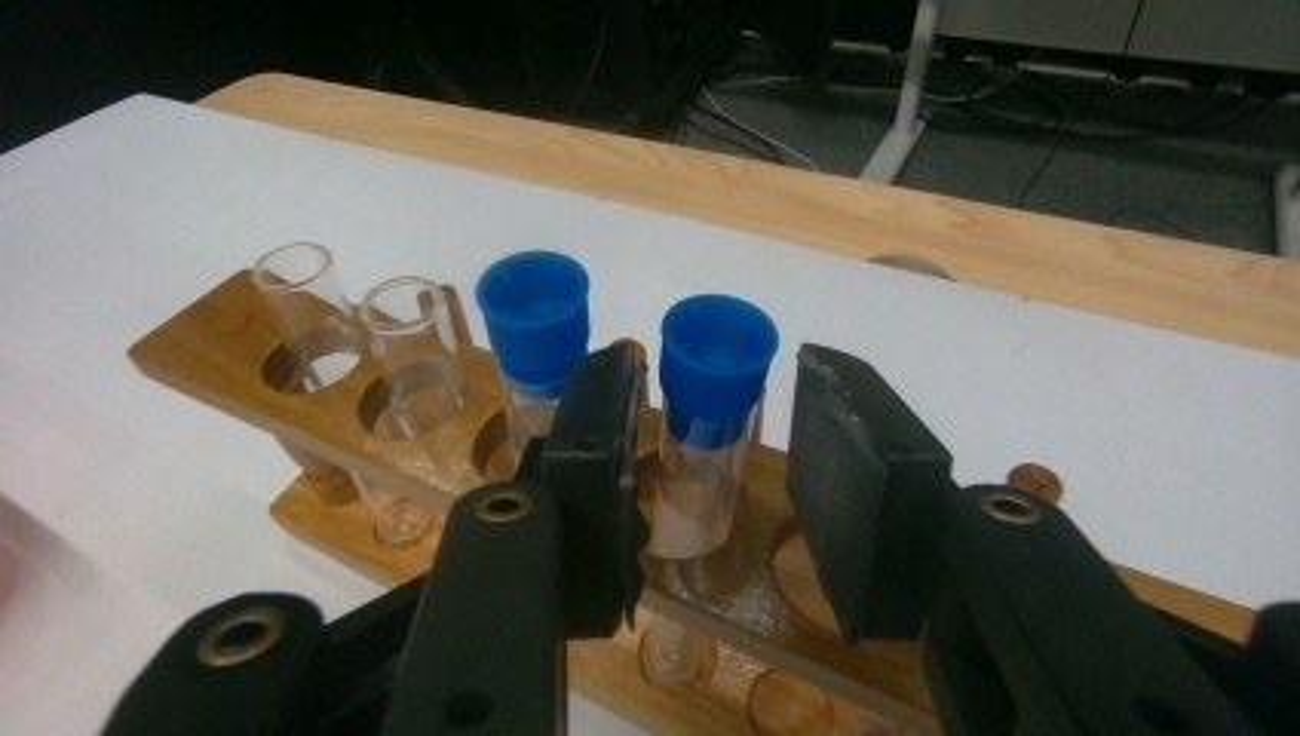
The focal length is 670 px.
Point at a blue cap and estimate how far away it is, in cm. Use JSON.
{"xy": [718, 332], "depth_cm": 8.3}
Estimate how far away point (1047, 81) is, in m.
1.744
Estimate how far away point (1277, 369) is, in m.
0.236
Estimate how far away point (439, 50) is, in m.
1.464
